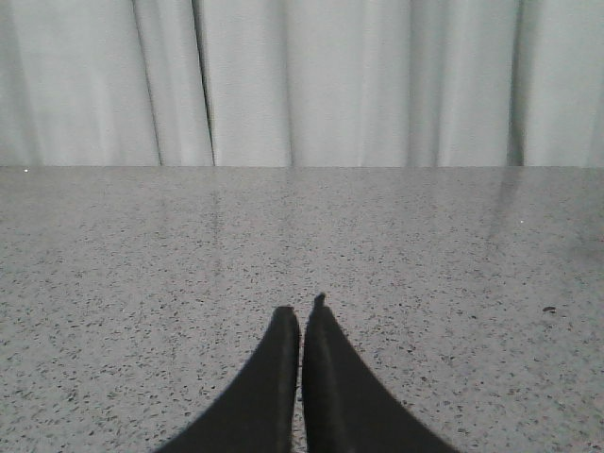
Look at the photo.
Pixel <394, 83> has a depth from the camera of 58.5 cm.
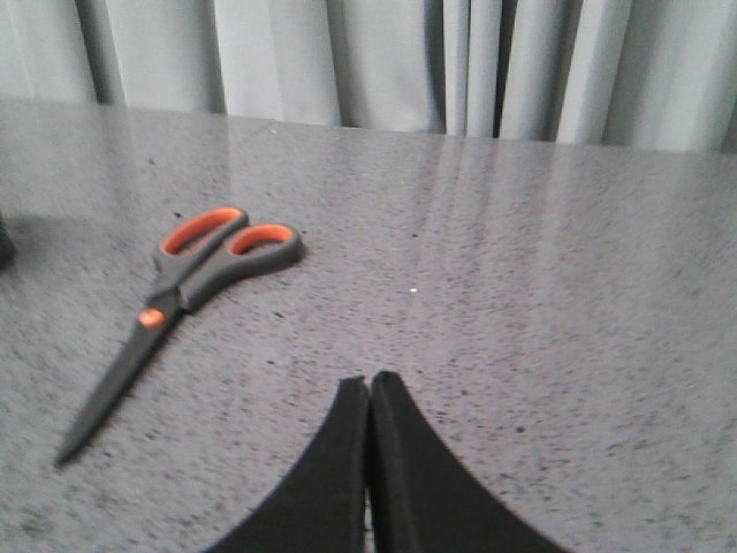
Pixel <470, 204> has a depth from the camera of 42.0 cm.
